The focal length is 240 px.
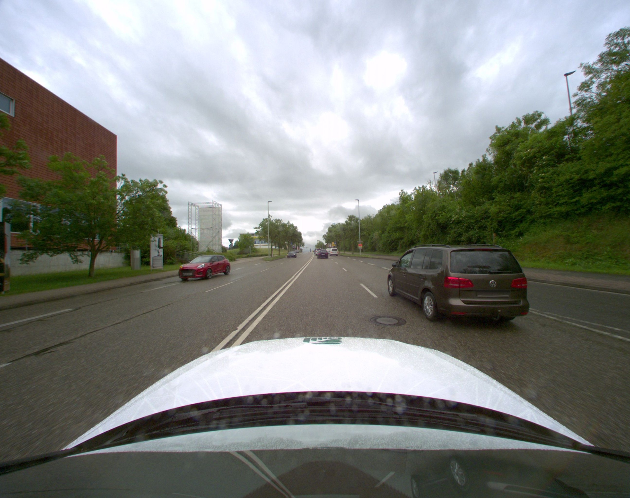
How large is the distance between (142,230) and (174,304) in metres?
15.6

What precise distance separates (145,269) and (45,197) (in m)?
11.3

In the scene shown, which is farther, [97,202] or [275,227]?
[275,227]

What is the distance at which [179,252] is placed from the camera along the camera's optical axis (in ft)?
102

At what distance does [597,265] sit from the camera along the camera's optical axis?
33.6 feet

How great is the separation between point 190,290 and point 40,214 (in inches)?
408

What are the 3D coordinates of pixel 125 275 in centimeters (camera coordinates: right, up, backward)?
(-1355, -193, -1646)

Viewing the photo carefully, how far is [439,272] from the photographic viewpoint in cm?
461

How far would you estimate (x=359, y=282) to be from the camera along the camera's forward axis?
34.1ft

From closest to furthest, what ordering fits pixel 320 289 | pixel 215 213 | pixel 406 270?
pixel 406 270 → pixel 320 289 → pixel 215 213

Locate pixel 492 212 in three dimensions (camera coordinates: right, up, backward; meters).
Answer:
(12.66, 2.50, -17.24)

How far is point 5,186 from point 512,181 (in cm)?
2828

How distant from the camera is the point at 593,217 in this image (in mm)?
12050

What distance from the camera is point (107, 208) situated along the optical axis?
13.5 m

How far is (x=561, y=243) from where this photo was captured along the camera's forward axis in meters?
13.0

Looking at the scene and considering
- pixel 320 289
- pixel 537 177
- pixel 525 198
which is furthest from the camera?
pixel 525 198

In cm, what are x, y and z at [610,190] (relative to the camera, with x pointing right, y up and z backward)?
(1338, 261, -1083)

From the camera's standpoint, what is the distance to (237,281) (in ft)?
40.4

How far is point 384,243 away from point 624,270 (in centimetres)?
3333

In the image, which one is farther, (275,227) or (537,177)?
(275,227)

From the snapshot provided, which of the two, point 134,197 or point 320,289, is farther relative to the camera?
point 134,197

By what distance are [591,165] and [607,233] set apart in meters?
3.26

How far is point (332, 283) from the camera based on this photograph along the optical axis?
34.0 ft
